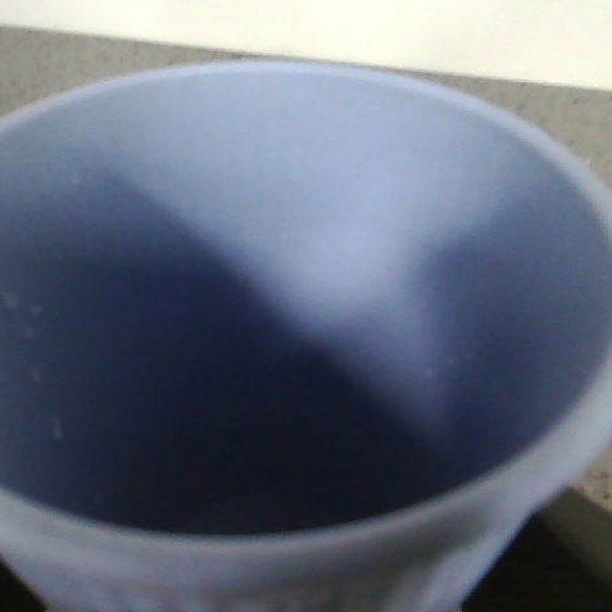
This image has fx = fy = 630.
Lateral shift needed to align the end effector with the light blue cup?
Left 0.4 cm
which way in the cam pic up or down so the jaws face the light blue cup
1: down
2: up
2
